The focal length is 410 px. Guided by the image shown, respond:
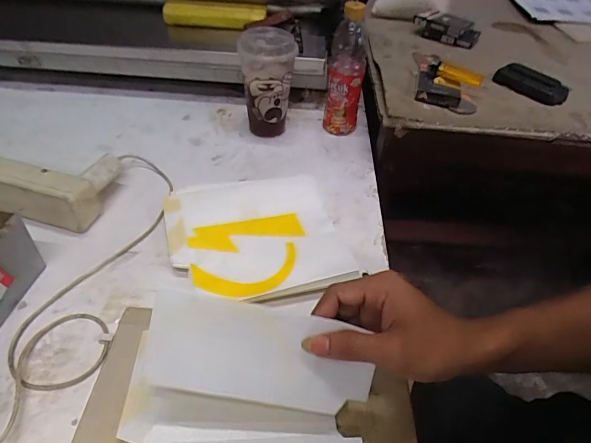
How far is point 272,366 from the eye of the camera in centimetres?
31.5

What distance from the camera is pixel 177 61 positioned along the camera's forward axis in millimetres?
717

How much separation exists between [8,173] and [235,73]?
1.290ft

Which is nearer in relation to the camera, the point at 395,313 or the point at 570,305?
the point at 395,313

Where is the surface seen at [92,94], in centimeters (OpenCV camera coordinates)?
(-37.7, -23.6, 77.0)

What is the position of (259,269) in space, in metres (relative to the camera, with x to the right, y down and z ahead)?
(-0.039, 0.052, 0.448)

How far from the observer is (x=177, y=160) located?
619 millimetres

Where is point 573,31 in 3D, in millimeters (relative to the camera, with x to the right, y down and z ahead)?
(562, -384, 837)

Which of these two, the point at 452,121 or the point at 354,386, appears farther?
the point at 452,121

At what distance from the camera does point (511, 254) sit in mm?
1432

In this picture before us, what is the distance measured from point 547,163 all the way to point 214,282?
527 millimetres

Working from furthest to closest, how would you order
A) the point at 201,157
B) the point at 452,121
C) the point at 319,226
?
the point at 201,157
the point at 452,121
the point at 319,226

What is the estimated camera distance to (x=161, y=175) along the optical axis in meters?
0.595

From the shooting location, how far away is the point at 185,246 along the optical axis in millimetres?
469

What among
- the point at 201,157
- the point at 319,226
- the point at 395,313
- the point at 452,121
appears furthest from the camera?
the point at 201,157

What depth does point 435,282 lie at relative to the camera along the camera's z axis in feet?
4.652

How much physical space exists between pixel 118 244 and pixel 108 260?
1.02 inches

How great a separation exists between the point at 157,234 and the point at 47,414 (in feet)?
0.680

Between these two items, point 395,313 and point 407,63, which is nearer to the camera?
point 395,313

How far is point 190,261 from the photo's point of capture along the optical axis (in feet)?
1.490

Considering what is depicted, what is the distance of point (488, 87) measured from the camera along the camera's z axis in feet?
2.203

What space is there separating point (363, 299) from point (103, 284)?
0.295m

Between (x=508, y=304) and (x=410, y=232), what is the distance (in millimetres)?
555
